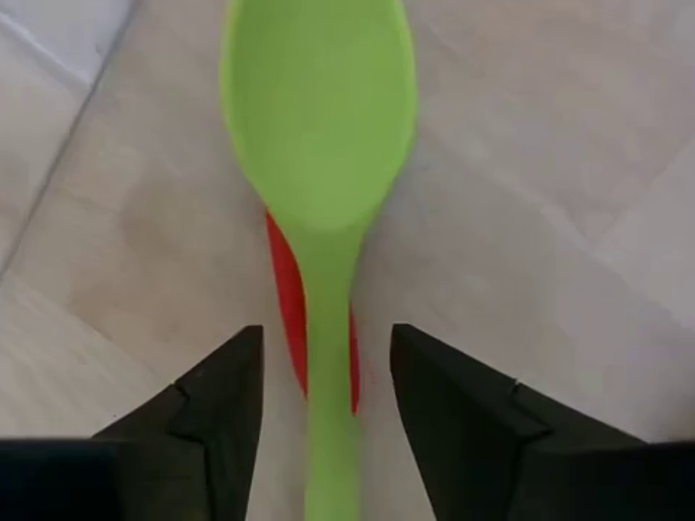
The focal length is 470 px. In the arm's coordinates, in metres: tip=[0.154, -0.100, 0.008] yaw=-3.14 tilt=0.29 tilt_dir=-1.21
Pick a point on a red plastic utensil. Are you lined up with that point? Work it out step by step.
Red plastic utensil: at (285, 290)
Spot straight below the gripper: (326, 333)
Offset right in the image ≈ -0.011 m
Offset up in the image ≈ 0.010 m
Image right, in the arm's axes = (cos(yaw), sin(yaw)) = (cos(-3.14), sin(-3.14)) = (-1.000, -0.002)
Image up, in the arm's axes = (-sin(yaw), cos(yaw)) = (0.002, -1.000)
Move = offset right * image right + offset up * image up = -0.011 * (-1.000, -0.002) + 0.010 * (0.002, -1.000) = (0.011, -0.010) m
New position = tip + move = (0.154, -0.100) + (0.011, -0.010) = (0.165, -0.110) m
Length of the move = sqrt(0.011^2 + (-0.010)^2) = 0.015 m
Lined up (within 0.02 m)? 0.015 < 0.02, so yes
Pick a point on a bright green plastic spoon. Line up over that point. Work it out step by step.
Bright green plastic spoon: at (317, 87)
Spot straight below the gripper: (326, 333)
Offset right in the image ≈ -0.003 m
Offset up in the image ≈ 0.057 m
Image right, in the arm's axes = (cos(yaw), sin(yaw)) = (cos(-3.14), sin(-3.14)) = (-1.000, -0.002)
Image up, in the arm's axes = (-sin(yaw), cos(yaw)) = (0.002, -1.000)
Move = offset right * image right + offset up * image up = -0.003 * (-1.000, -0.002) + 0.057 * (0.002, -1.000) = (0.003, -0.057) m
New position = tip + move = (0.154, -0.100) + (0.003, -0.057) = (0.157, -0.157) m
Length of the move = sqrt(0.003^2 + (-0.057)^2) = 0.057 m
Already lined up (within 0.02 m)? 0.057 >= 0.02, so no
